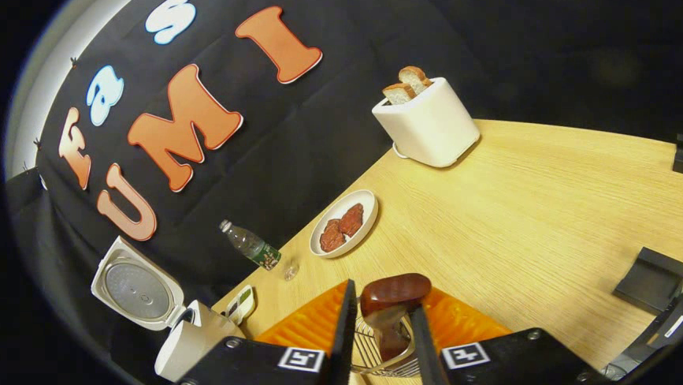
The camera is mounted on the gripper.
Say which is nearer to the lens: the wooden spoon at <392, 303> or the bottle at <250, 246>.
the wooden spoon
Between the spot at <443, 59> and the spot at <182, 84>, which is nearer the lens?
the spot at <182, 84>
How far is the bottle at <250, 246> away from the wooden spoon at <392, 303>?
50.4 cm
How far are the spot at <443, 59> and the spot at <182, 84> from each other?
88.9 cm
